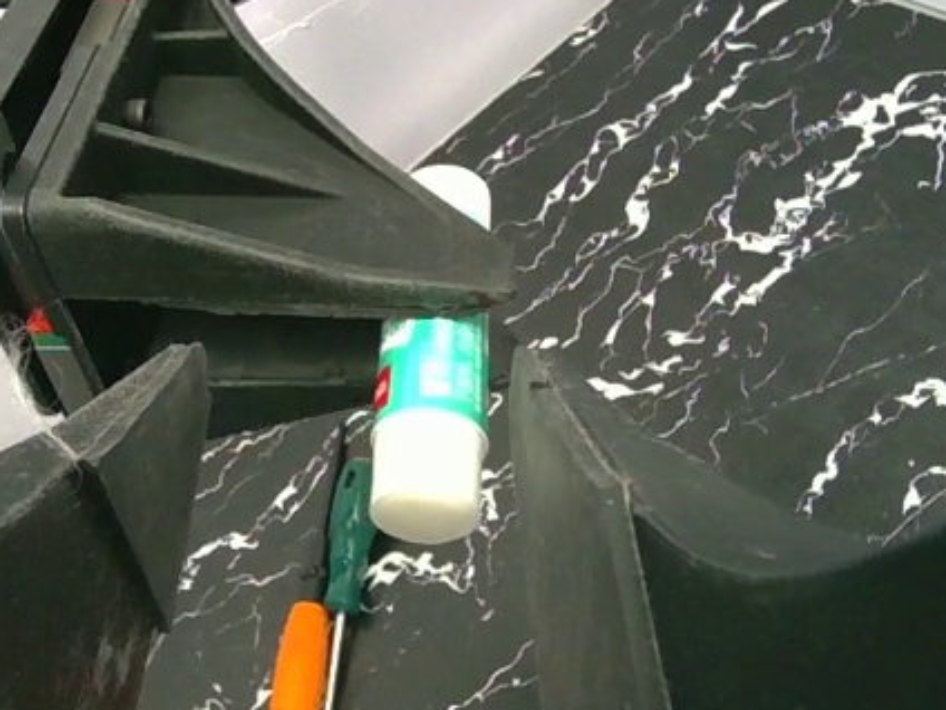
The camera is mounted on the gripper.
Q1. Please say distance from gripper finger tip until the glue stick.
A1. 1.5 centimetres

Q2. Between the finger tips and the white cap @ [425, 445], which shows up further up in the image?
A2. the finger tips

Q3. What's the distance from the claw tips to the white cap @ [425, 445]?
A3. 1.7 centimetres

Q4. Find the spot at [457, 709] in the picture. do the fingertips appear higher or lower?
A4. higher

